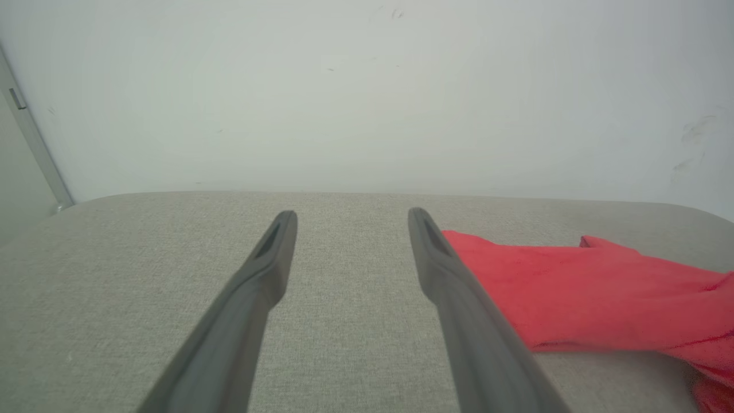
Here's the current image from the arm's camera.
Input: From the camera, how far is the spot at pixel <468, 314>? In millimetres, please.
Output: Around 65 mm.
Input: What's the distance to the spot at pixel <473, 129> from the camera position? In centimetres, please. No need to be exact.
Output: Its depth is about 56 cm.
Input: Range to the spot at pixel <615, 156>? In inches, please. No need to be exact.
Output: Roughly 24 in.
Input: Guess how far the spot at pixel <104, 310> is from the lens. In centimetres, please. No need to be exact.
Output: The depth is 22 cm.
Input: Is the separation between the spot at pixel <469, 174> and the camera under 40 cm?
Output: nope
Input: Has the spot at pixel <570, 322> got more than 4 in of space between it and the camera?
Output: yep
